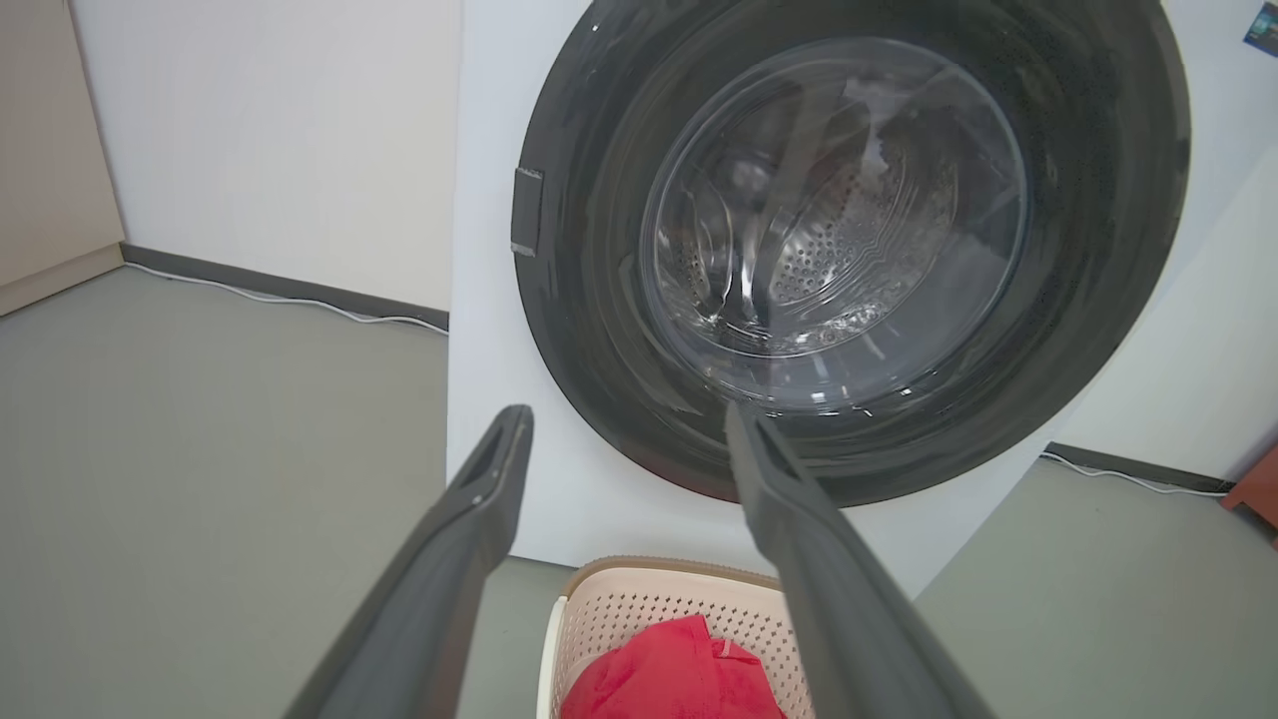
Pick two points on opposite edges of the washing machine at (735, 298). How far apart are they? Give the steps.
Physical size ~ 53.4 cm
Endpoints: (454, 298), (1156, 298)
Size in pixels = 1156 - 454 = 702 px
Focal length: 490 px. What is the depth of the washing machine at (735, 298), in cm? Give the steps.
Distance from the camera = focal length * physical size / size in pixels = 490 * 53.4 / 702 = 37.3 cm
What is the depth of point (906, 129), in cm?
34.6
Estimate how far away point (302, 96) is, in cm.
79.0
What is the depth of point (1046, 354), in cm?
37.1
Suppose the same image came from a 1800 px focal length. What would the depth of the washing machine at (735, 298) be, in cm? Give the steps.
Distance from the camera = focal length * physical size / size in pixels = 1800 * 53.4 / 702 = 136.9 cm
